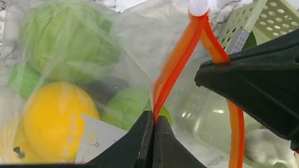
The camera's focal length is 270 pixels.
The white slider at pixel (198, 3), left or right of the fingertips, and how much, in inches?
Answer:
Right by 1 in.
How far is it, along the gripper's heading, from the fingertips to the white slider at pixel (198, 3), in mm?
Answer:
53 mm.
